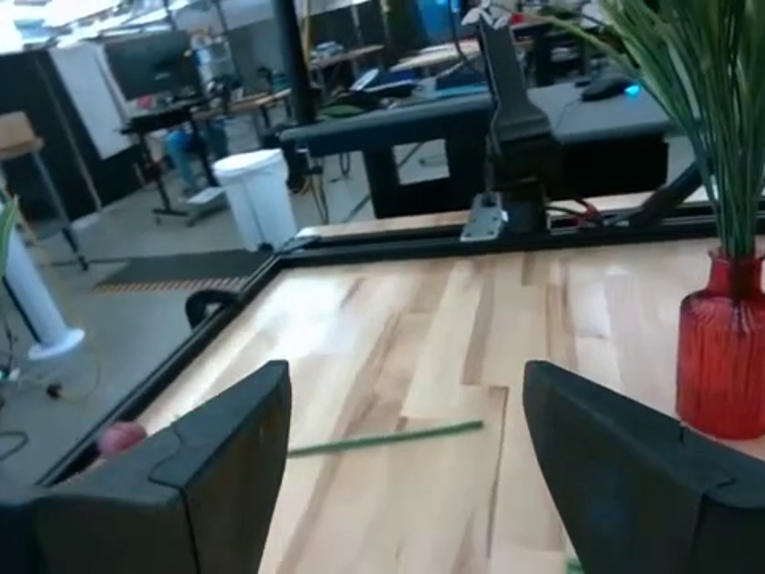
> Distance, please: fingertips to the red vase. Use centimetres.
30 centimeters
